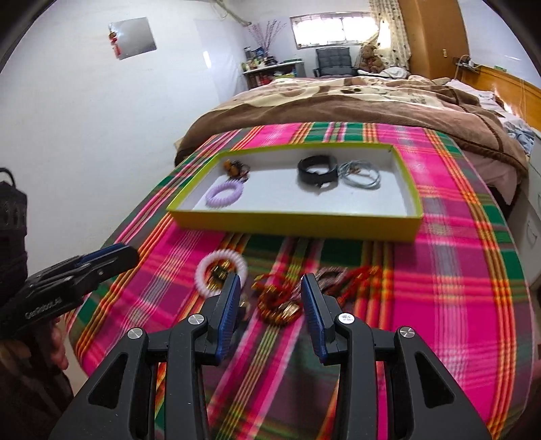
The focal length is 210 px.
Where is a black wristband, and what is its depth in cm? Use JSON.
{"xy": [312, 177], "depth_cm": 24.6}
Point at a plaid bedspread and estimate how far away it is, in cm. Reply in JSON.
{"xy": [431, 289], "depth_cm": 12.7}
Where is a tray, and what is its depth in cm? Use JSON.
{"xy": [275, 203], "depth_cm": 24.7}
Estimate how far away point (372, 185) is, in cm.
23.0
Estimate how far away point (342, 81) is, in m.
1.121
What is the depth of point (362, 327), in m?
0.070
